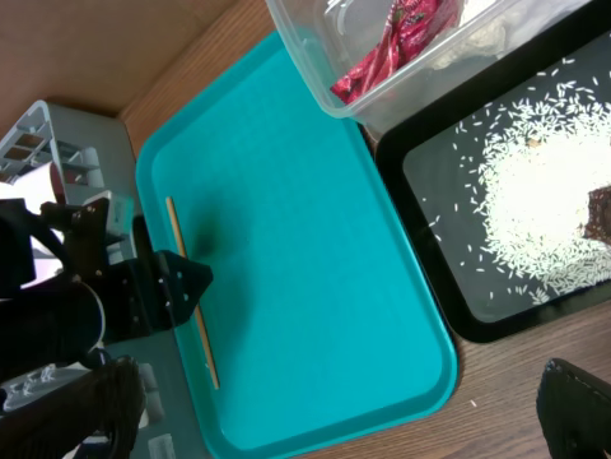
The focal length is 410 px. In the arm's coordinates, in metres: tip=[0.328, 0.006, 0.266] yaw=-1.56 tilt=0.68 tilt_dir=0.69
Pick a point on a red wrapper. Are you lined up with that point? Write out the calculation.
Red wrapper: at (400, 49)
Going straight down, the gripper lands at: (492, 296)
Offset right in the picture ≈ -0.055 m
Offset up in the picture ≈ 0.193 m
Picture right, in the arm's axes = (cos(yaw), sin(yaw)) = (cos(-1.56), sin(-1.56)) = (0.011, -1.000)
Picture up, in the arm's axes = (-sin(yaw), cos(yaw)) = (1.000, 0.011)
Move = offset right · picture right + offset up · picture up = -0.055 · (0.011, -1.000) + 0.193 · (1.000, 0.011) = (0.192, 0.057) m
Target = tip + move = (0.328, 0.006) + (0.192, 0.057) = (0.520, 0.063) m
Distance to move = √(0.192² + 0.057²) = 0.200 m
Lined up (within 0.02 m)? 0.200 ≥ 0.02, so no
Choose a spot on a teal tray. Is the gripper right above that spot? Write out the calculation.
Teal tray: at (335, 352)
Going straight down, the gripper lands at: (492, 296)
Offset right in the picture ≈ -0.146 m
Offset up in the picture ≈ -0.059 m
Picture right, in the arm's axes = (cos(yaw), sin(yaw)) = (cos(-1.56), sin(-1.56)) = (0.011, -1.000)
Picture up, in the arm's axes = (-sin(yaw), cos(yaw)) = (1.000, 0.011)
Move = offset right · picture right + offset up · picture up = -0.146 · (0.011, -1.000) + (-0.059) · (1.000, 0.011) = (-0.061, 0.145) m
Target = tip + move = (0.328, 0.006) + (-0.061, 0.145) = (0.267, 0.151) m
Distance to move = √((-0.061)² + 0.145²) = 0.157 m
Lined up (within 0.02 m)? 0.157 ≥ 0.02, so no
